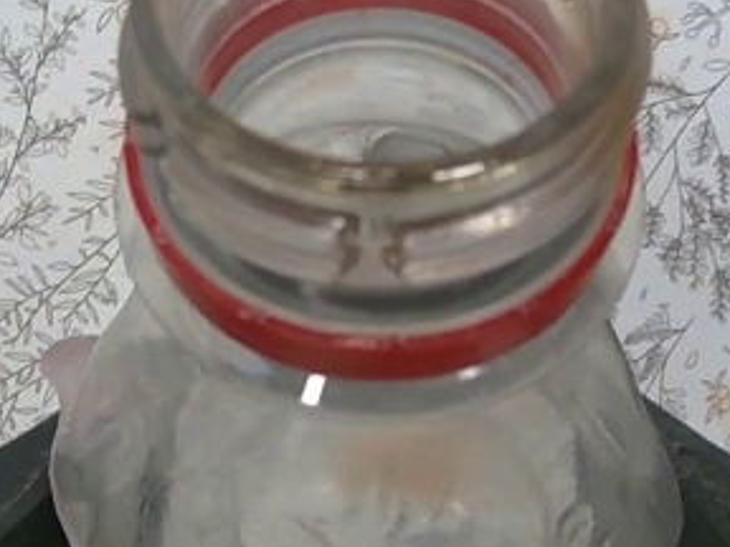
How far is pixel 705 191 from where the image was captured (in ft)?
1.109

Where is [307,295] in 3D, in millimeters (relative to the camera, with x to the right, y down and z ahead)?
(-4, 2, 71)

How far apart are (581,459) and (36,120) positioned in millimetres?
230

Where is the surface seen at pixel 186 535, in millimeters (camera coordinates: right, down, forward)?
(-15, 23, 87)

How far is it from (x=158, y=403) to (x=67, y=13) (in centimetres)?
22.7

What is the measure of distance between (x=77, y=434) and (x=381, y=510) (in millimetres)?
36

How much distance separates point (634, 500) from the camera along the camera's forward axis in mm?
92

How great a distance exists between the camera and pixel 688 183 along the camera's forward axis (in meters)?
0.337

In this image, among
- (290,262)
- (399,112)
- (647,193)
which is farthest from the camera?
(647,193)

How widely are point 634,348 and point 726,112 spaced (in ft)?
0.307

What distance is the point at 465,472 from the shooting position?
3.21 inches

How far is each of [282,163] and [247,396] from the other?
2.4 cm

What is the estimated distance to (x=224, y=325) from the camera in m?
0.075

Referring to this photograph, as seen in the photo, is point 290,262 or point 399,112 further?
point 399,112

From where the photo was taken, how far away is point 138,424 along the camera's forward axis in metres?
0.091

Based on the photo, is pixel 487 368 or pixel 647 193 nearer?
pixel 487 368

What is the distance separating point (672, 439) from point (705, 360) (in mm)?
230

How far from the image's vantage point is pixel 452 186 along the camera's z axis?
0.219 feet

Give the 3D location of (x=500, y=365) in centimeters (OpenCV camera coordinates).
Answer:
(1.1, 0.7, 7.9)

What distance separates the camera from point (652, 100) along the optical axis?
0.338 meters

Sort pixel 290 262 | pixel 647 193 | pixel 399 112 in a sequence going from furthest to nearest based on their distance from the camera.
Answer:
pixel 647 193
pixel 399 112
pixel 290 262

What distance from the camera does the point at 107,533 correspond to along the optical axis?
0.308ft

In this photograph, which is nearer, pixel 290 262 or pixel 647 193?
pixel 290 262
